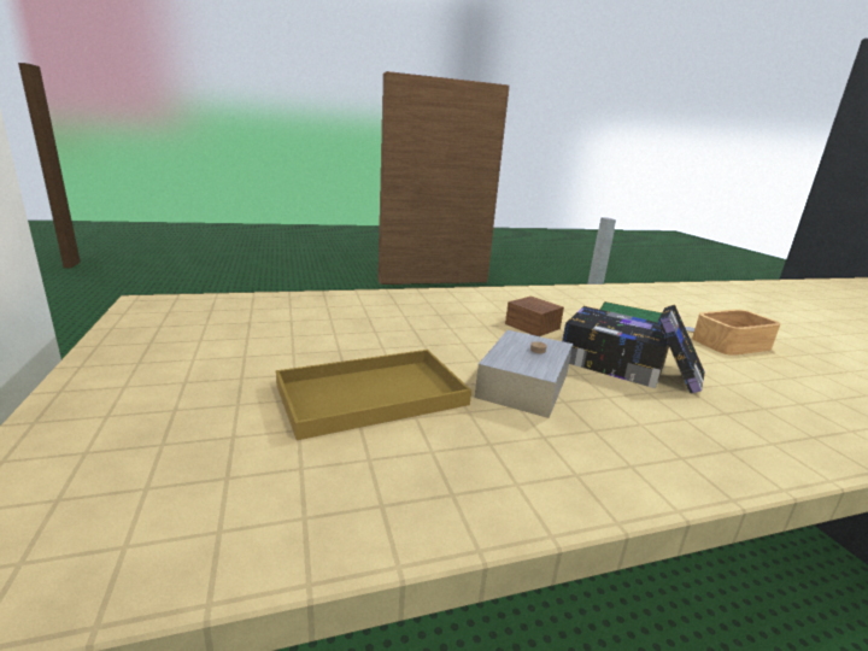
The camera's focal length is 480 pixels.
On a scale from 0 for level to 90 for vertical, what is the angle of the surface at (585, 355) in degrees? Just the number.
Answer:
90
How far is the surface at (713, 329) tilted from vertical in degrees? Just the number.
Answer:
1
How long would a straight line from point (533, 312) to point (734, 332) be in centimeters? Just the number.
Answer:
24
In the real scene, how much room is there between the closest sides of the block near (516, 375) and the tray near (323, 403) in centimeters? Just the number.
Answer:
1
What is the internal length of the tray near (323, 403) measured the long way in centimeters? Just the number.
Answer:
15
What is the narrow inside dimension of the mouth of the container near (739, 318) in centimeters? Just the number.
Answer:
5
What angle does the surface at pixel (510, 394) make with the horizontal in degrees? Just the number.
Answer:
90
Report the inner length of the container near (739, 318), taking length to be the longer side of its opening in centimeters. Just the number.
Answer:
8
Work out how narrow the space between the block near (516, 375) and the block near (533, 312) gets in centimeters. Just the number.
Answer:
9
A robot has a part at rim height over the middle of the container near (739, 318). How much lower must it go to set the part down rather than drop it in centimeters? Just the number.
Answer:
3
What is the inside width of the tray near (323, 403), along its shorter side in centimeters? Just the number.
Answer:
9
